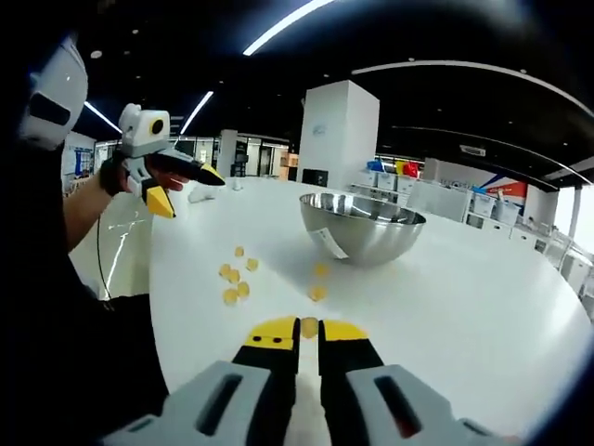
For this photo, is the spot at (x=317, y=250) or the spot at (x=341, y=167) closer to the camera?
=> spot at (x=317, y=250)
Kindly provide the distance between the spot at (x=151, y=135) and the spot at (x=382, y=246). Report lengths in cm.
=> 35.4
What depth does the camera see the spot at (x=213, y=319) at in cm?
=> 15.3
